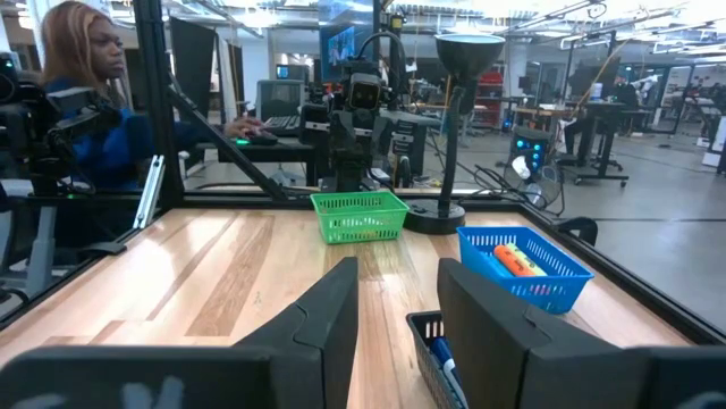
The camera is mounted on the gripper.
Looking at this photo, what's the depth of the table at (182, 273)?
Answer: approximately 0.49 m
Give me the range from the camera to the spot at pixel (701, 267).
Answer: approximately 2.38 m
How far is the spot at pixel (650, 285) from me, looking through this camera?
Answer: approximately 0.47 m
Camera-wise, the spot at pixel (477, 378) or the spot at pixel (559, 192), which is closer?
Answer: the spot at pixel (477, 378)
